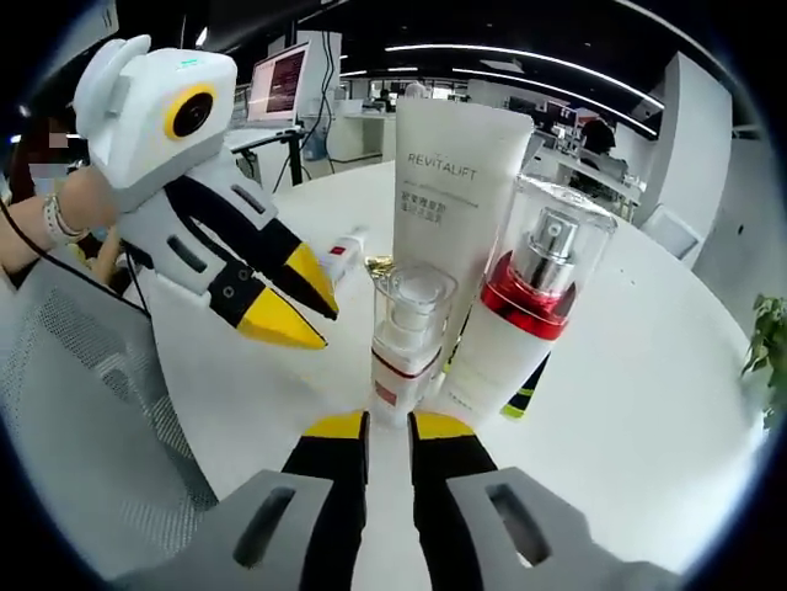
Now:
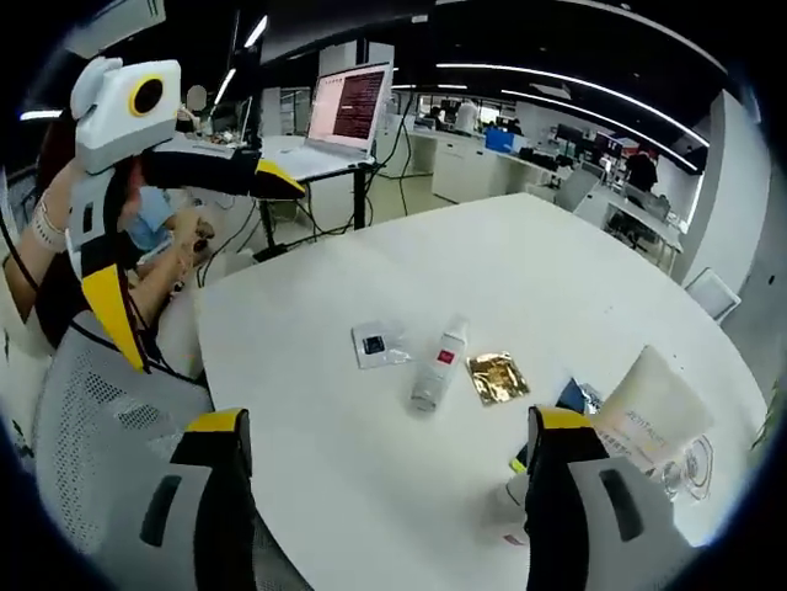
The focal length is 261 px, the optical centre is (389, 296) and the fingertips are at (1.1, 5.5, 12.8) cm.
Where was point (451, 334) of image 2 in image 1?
[347, 236]
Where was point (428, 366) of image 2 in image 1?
[320, 257]
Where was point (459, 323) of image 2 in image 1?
[358, 231]
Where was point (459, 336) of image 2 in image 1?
[354, 238]
